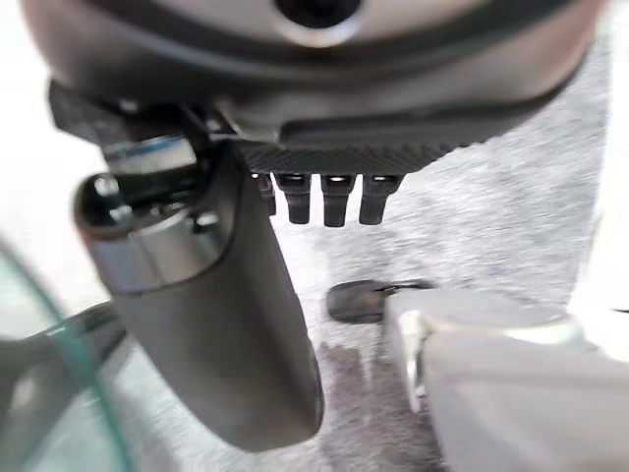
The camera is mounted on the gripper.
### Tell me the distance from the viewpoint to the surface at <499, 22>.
Depth: 4.5 cm.

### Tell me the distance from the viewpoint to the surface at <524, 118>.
Depth: 6.1 cm.

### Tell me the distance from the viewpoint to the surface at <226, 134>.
Depth: 6.1 cm.

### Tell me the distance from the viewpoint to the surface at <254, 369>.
Depth: 8.9 cm.

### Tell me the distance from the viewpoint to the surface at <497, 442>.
Depth: 13.6 cm.

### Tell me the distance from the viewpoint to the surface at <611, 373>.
Depth: 15.0 cm.

